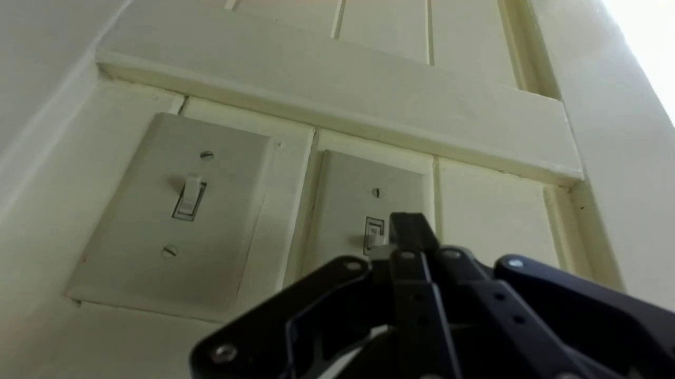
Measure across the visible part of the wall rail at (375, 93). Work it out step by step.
Actual size ≈ 31.8 cm
Endpoints: (112, 29), (573, 141)
Size in pixels = √((573 - 112)² + (141 - 29)²) = 474 px
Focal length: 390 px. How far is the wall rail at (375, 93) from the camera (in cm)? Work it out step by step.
Distance from the camera = focal length × actual size / size in pixels = 390 × 31.8 / 474 = 26.2 cm
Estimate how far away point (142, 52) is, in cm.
23.1
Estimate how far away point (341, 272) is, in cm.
11.5
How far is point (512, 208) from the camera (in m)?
0.252
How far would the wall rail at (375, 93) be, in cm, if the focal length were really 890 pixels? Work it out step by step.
Distance from the camera = focal length × actual size / size in pixels = 890 × 31.8 / 474 = 59.7 cm
